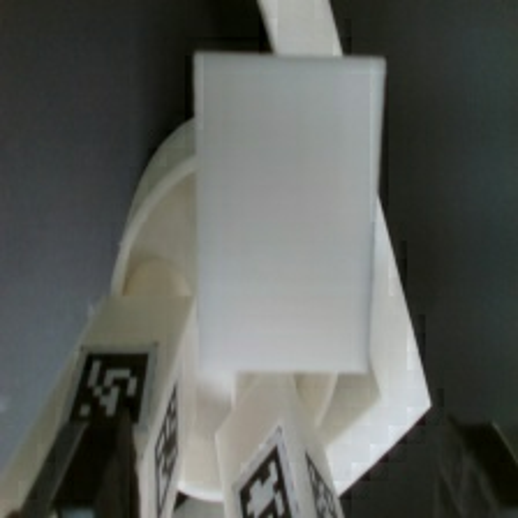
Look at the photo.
distance camera the plain white rectangular block seen at 287,149
Give it in millimeters. 68
Would the plain white rectangular block seen at 287,149 make it through a 20 mm-wide passage? Reply YES or NO. NO.
